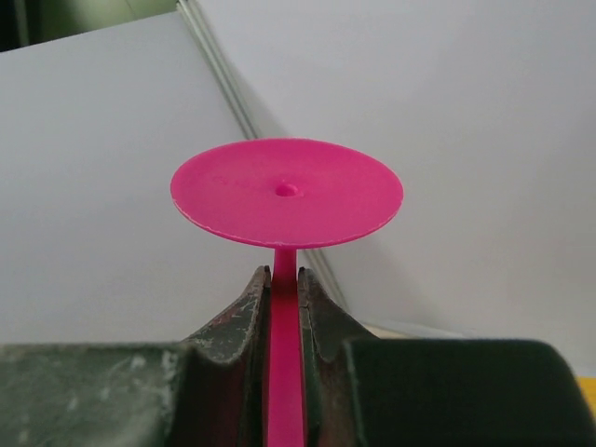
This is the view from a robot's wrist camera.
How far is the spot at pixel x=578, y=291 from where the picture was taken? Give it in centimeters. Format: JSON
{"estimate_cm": 55.1}

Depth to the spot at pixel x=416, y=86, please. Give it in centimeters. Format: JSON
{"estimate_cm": 57.9}

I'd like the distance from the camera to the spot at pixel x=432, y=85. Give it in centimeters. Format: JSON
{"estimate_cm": 56.0}

